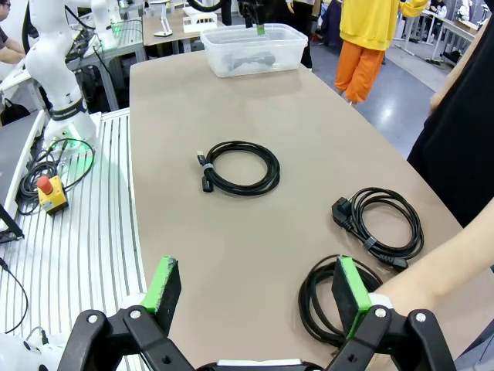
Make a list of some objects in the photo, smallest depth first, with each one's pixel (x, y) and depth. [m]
coiled black cable: [323, 270]; 0.396 m
coiled black cable: [347, 214]; 0.462 m
coiled black cable: [211, 178]; 0.515 m
yellow emergency stop box: [55, 201]; 0.633 m
coiled black cable: [44, 165]; 0.743 m
clear plastic bin: [231, 51]; 0.749 m

